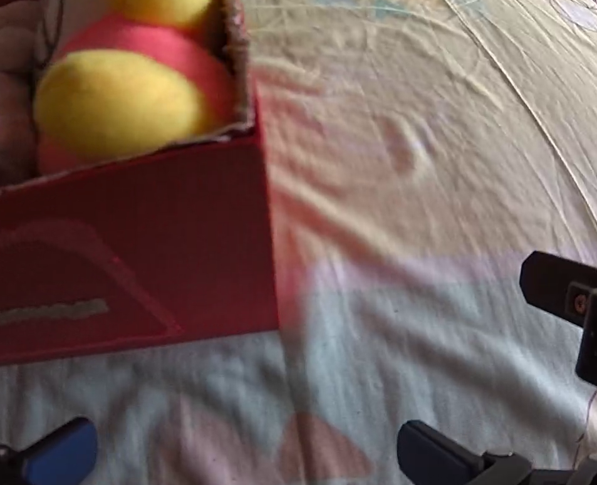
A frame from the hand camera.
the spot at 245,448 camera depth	19.0 cm
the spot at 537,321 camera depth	22.3 cm
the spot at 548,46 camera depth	35.5 cm
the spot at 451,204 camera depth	26.0 cm
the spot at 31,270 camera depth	13.4 cm
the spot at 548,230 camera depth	25.2 cm
